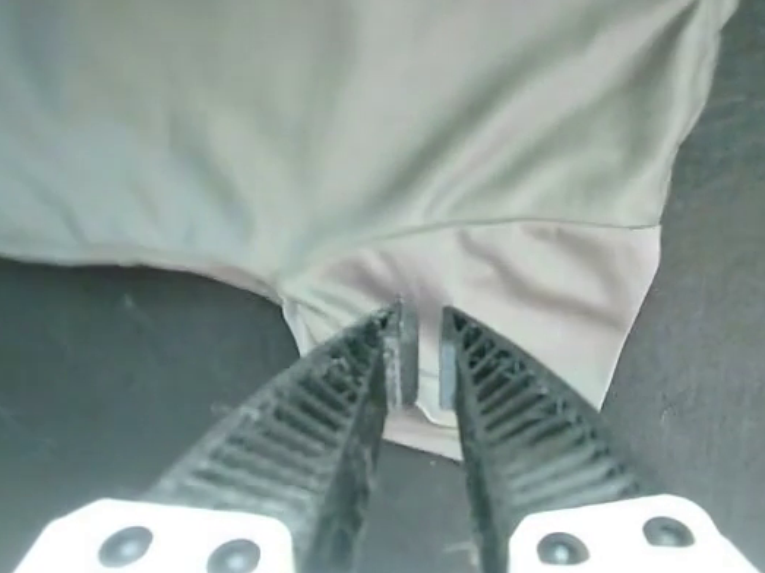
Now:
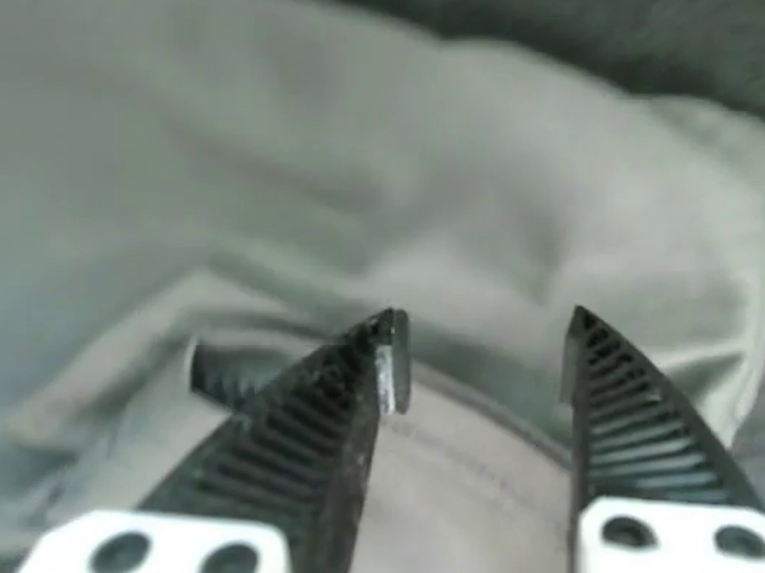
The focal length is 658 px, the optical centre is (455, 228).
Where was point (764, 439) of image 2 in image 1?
[727, 125]
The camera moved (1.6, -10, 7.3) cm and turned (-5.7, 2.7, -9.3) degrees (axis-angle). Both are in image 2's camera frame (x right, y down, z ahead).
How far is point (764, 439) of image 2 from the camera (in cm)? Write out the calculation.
Same point in image 1: (727, 125)
Lens distortion: small
With the camera's turn undone = (727, 125) rotated by (5.7, -2.7, 9.3) degrees = (714, 103)
Disparity in y = 103 - 439 = -336 px
Pixels from centre = 103 - 228 = -125 px
Depth = (focal length · move down - pixels from centre · move ahead) / disparity = (658 · (-10) - (-125) · 7.3) / (-336) = (-6580 - (-912.5)) / (-336) = -5667.5 / (-336) = 16.9 cm
